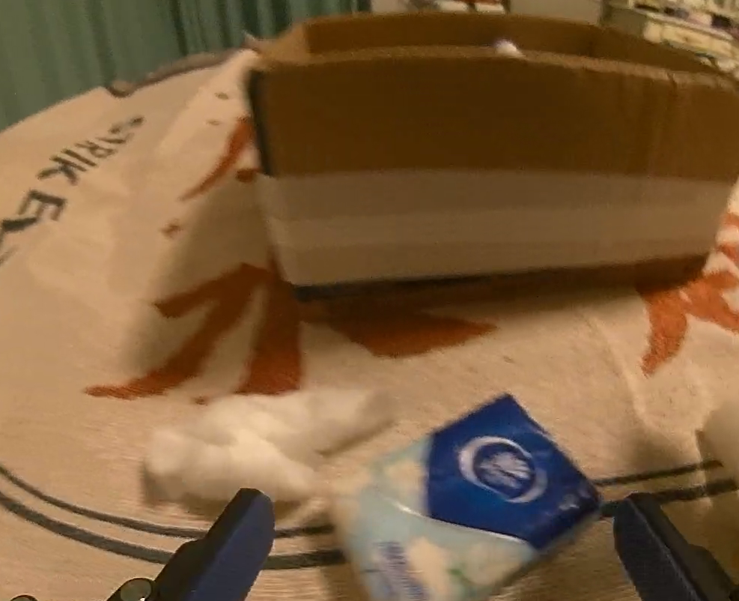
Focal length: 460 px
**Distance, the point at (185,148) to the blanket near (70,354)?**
229 millimetres

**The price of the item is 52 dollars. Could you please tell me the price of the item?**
The price of the item is 52 dollars.

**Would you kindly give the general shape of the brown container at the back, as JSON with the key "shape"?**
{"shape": "rectangular box"}

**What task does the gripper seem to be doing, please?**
It seems to be picking up a small blue and white packet from the fabric surface.

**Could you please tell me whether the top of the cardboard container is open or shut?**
Open

